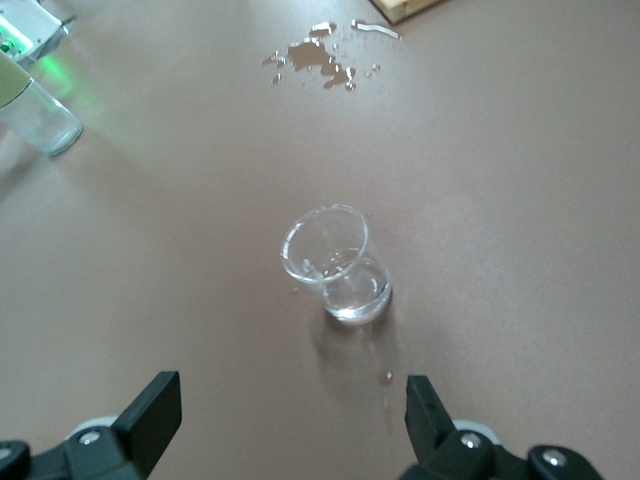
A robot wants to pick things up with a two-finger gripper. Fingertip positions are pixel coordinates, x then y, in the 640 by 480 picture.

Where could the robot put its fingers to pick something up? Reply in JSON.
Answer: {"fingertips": [[286, 288], [393, 244]]}

